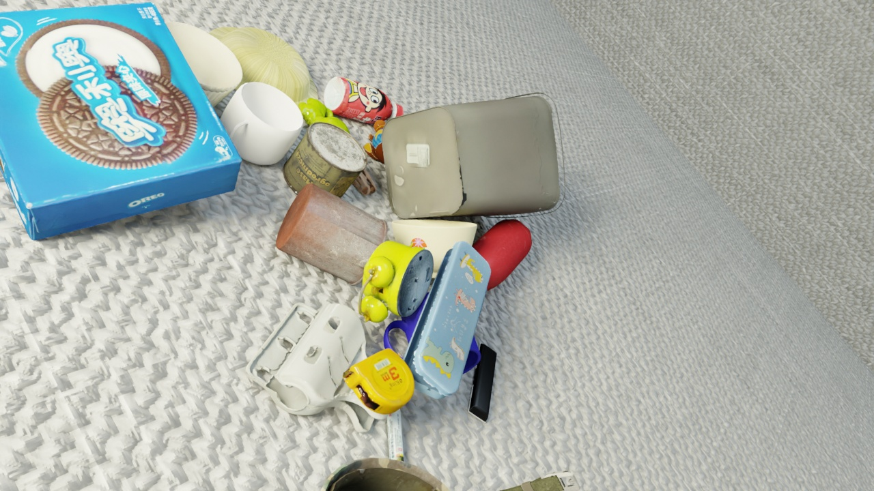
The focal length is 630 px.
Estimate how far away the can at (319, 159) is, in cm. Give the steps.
Endpoints: (336, 126), (295, 192)
Real size ≈ 10.4 cm
Size in pixels = √((336 - 295)² + (192 - 126)²) = 78 px
Distance = focal length × real size / size in pixels = 630 × 10.4 / 78 = 84.0 cm
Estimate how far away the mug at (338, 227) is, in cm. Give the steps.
Endpoints: (286, 212), (370, 255)
Real size ≈ 11.5 cm
Size in pixels = √((370 - 286)² + (255 - 212)²) = 94 px
Distance = focal length × real size / size in pixels = 630 × 11.5 / 94 = 77.1 cm
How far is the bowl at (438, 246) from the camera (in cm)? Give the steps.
Endpoints: (391, 229), (477, 229)
Real size ≈ 11.9 cm
Size in pixels = 477 - 391 = 86 px
Distance = focal length × real size / size in pixels = 630 × 11.9 / 86 = 87.2 cm
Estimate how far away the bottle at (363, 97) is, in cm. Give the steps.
Endpoints: (324, 89), (402, 114)
Real size ≈ 13.6 cm
Size in pixels = √((402 - 324)² + (114 - 89)²) = 82 px
Distance = focal length × real size / size in pixels = 630 × 13.6 / 82 = 104.5 cm
